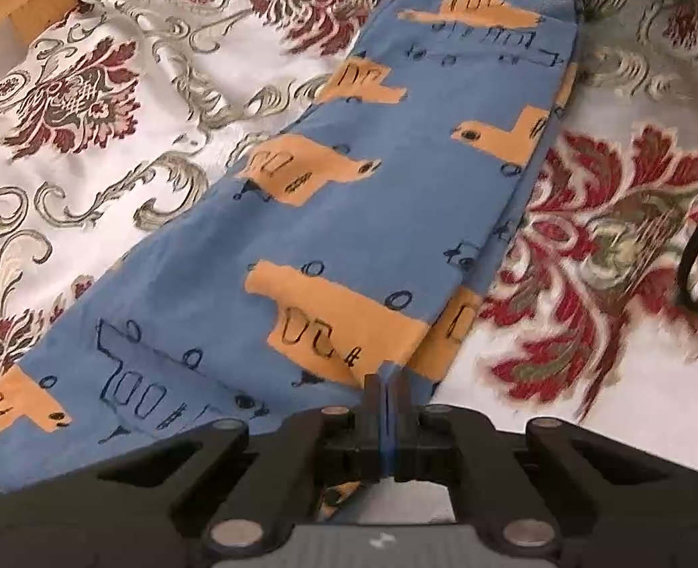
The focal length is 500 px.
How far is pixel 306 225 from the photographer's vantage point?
0.759 ft

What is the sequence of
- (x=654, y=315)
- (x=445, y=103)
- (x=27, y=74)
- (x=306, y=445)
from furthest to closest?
(x=27, y=74) → (x=445, y=103) → (x=654, y=315) → (x=306, y=445)

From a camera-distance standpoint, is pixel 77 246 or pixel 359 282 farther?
pixel 77 246

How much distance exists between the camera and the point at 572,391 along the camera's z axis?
164 mm

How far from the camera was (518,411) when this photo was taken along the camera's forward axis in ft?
0.547

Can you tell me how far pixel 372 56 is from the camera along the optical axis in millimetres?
311

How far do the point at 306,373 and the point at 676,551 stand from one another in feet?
0.487

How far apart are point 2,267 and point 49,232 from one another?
1.83 inches

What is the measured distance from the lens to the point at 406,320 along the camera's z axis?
184mm

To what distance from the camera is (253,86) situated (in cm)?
36.1

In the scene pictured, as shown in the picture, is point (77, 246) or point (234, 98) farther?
point (234, 98)

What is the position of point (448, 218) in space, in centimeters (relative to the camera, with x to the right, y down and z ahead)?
(4.2, -2.8, 20.7)

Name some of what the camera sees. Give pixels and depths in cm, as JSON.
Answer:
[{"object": "flowered bedspread", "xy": [42, 84], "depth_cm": 42.6}, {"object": "pants", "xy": [351, 199], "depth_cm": 23.5}]

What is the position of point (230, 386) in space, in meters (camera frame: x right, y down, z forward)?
(-0.048, 0.041, 0.194)

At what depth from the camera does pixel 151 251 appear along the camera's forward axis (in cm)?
23.2

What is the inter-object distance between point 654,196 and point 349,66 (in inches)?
8.37

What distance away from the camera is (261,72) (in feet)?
1.215

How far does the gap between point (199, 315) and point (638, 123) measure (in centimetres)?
24.1
